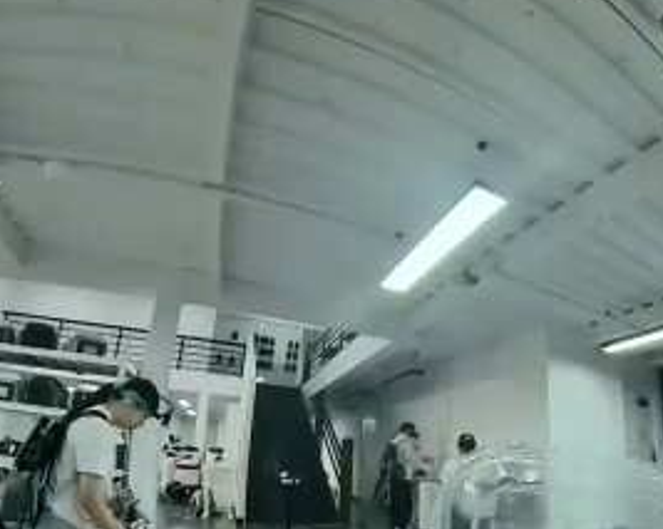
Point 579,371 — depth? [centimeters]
Estimated at 347 cm.
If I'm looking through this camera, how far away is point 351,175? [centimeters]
Point 351,175 sits about 242 cm away.
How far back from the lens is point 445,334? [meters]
Maybe 4.40 m.
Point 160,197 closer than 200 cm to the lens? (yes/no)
no
